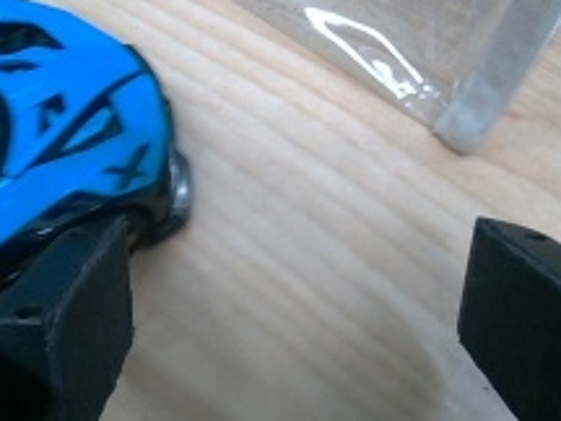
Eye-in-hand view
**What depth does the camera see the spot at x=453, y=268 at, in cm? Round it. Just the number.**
12

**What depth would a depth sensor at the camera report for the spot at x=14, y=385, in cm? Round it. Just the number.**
6

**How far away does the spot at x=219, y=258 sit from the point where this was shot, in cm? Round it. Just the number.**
12

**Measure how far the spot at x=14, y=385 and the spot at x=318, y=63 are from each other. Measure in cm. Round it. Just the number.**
11

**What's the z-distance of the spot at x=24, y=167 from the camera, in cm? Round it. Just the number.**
10

